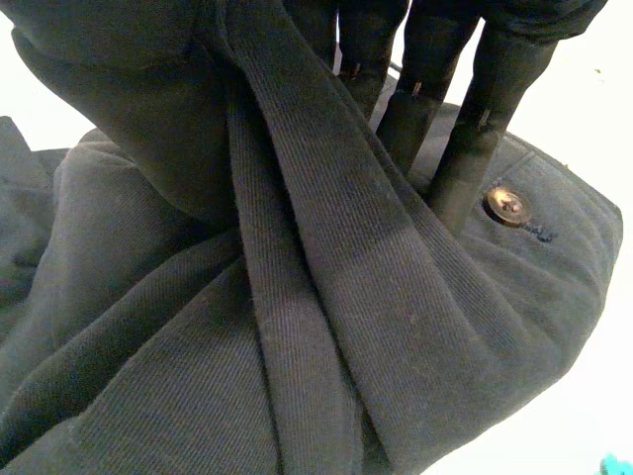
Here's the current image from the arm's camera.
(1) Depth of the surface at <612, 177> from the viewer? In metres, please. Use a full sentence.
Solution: The range from the camera to the surface at <612, 177> is 0.484 metres.
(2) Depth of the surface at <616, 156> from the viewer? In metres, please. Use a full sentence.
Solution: The range from the camera to the surface at <616, 156> is 0.479 metres.
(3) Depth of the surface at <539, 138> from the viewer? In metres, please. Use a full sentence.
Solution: The range from the camera to the surface at <539, 138> is 0.536 metres.
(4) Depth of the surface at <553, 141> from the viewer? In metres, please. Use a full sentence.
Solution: The range from the camera to the surface at <553, 141> is 0.525 metres.
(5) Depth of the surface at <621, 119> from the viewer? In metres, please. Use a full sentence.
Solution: The range from the camera to the surface at <621, 119> is 0.473 metres.
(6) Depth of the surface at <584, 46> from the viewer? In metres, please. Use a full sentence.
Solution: The range from the camera to the surface at <584, 46> is 0.492 metres.
